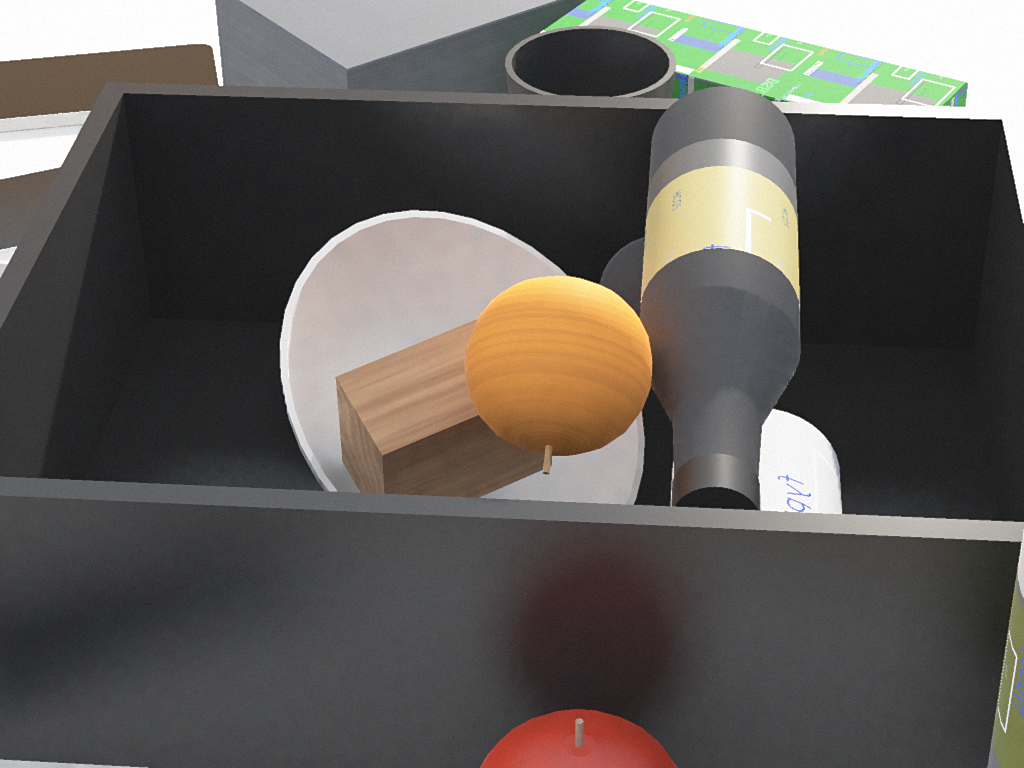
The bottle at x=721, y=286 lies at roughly 31.0 inches from the camera.
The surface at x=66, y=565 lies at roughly 28.8 inches from the camera.
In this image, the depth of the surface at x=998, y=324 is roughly 35.9 inches.
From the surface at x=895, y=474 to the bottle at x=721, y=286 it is 6.6 inches.
